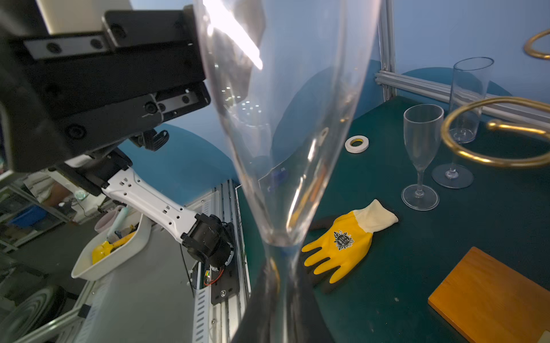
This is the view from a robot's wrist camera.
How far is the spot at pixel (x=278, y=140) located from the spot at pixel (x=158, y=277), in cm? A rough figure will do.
67 centimeters.
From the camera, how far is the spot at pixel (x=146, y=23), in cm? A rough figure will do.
11 centimeters.
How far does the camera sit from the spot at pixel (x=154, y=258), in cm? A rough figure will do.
64 centimeters.
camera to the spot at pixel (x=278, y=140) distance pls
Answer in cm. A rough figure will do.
12 centimeters.
